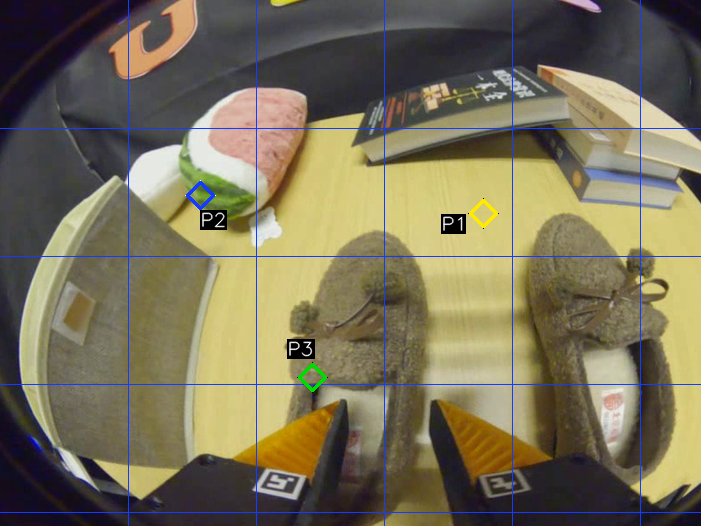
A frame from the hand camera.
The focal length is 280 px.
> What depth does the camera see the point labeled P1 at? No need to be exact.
26 centimetres
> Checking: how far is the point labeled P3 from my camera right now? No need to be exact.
14 centimetres
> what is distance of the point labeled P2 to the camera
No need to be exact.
28 centimetres
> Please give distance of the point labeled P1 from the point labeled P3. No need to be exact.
23 centimetres
